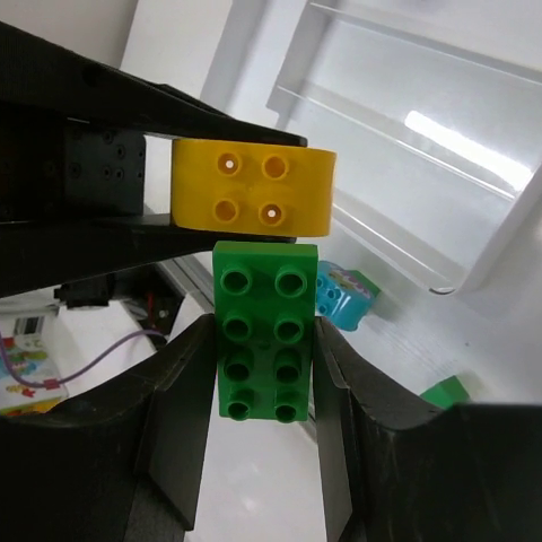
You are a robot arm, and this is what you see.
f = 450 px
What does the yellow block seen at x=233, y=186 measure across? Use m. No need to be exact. 0.03 m
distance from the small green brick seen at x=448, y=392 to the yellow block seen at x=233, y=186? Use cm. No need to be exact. 27 cm
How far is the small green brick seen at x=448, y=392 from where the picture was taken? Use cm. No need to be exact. 34 cm
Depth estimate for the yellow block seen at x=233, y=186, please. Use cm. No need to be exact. 16 cm
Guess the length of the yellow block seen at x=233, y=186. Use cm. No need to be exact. 6 cm
